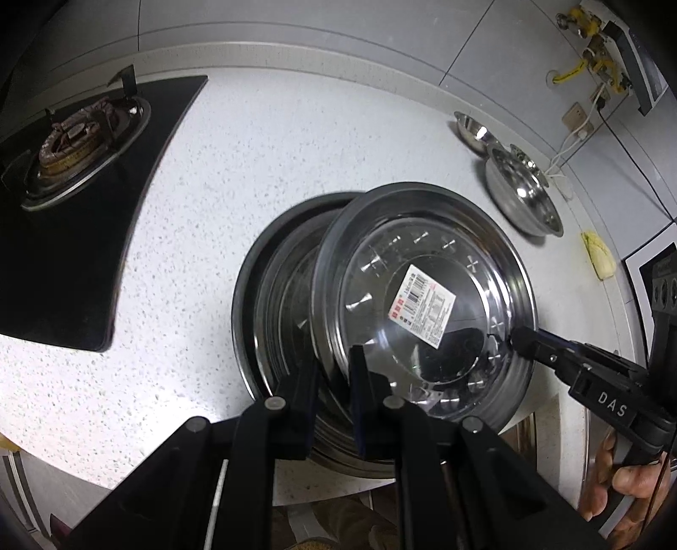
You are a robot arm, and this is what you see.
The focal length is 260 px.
Question: I'm wondering how far the barcode sticker seen at (423, 308) is from the speckled white desk seen at (253, 148). [mm] Digits only.
Answer: 214

Question: Work out how far the barcode sticker seen at (423, 308) is from the camera's viewpoint. [mm] Digits only.
Answer: 155

Question: How far away does the point at (168, 322) sit from the point where this was shot in mm? Digits only.
Answer: 145

Question: Tell me the distance between the camera and the speckled white desk seen at (253, 148). [mm] Digits only.
Answer: 224

Question: Judging from the image, how far is the point at (386, 257) from the point at (273, 128) in mm? Digits only.
Answer: 203

